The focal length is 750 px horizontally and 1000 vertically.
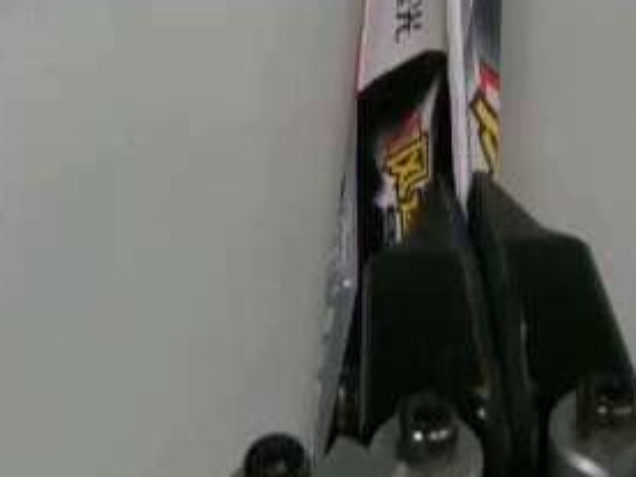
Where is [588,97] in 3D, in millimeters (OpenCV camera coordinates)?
(54, -21, 142)

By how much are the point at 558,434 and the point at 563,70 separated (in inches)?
3.02

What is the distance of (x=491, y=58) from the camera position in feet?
0.46

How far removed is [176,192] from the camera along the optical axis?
156mm

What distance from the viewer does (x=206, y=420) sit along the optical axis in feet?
0.44

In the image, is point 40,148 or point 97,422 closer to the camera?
point 97,422

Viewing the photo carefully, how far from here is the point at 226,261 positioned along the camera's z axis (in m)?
0.15

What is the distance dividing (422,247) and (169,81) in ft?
0.26

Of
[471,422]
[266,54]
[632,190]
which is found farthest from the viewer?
[266,54]

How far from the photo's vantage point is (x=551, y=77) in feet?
0.48

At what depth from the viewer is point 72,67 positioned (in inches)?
6.94

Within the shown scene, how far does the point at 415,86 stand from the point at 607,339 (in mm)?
57

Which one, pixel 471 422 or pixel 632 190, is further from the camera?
pixel 632 190

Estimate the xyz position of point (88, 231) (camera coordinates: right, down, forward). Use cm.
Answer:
(-4.6, -0.1, 15.7)

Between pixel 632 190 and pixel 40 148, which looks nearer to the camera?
pixel 632 190

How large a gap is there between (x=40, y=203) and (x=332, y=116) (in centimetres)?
6.4

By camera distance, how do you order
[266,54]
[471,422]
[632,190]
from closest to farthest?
[471,422] < [632,190] < [266,54]

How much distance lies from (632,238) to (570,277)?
0.113ft

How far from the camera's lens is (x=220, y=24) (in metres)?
0.17

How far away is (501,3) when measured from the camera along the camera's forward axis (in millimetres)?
156

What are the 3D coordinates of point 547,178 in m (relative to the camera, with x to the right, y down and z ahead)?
(0.044, -0.009, 0.138)

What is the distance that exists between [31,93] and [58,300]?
0.04m

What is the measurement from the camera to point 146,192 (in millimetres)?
158
